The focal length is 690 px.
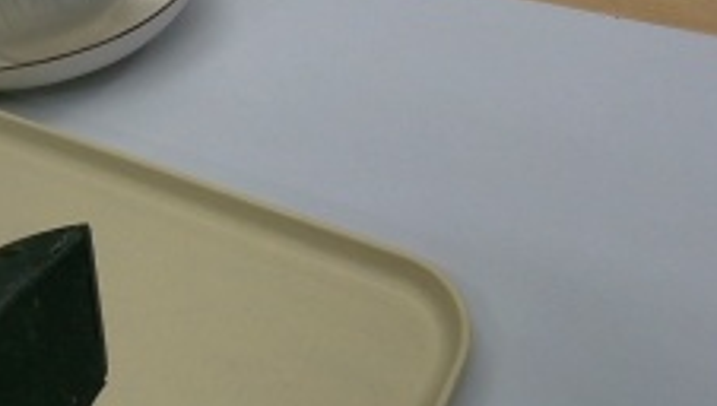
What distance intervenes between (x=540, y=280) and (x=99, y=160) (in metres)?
0.186

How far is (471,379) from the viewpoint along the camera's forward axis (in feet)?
0.727

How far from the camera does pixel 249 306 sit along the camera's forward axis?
0.798 ft

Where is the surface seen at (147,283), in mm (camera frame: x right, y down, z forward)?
(-77, 30, 252)

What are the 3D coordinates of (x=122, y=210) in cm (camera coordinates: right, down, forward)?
(-9.5, 0.3, 27.9)

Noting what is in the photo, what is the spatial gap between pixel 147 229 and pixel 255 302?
0.059 metres

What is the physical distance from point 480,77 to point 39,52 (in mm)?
213

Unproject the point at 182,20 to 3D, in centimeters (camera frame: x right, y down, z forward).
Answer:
(-9.9, -10.2, 38.7)

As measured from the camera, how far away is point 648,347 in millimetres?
226

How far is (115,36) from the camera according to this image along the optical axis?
0.322 meters

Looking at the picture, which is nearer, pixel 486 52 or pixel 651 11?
pixel 486 52

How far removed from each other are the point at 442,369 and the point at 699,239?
115 millimetres

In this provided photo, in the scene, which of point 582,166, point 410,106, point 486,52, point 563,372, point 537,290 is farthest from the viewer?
point 486,52

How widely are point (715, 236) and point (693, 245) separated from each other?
0.011 metres

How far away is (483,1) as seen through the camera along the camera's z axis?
38.8 centimetres

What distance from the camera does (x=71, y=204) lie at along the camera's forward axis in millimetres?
283

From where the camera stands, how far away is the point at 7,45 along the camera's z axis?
321mm

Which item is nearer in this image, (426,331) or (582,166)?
(426,331)

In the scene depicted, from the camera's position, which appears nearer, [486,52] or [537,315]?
[537,315]

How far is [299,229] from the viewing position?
10.17 inches

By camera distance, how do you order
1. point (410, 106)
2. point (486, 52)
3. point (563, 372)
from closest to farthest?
1. point (563, 372)
2. point (410, 106)
3. point (486, 52)

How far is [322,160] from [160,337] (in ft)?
0.341

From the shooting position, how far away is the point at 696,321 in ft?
0.763
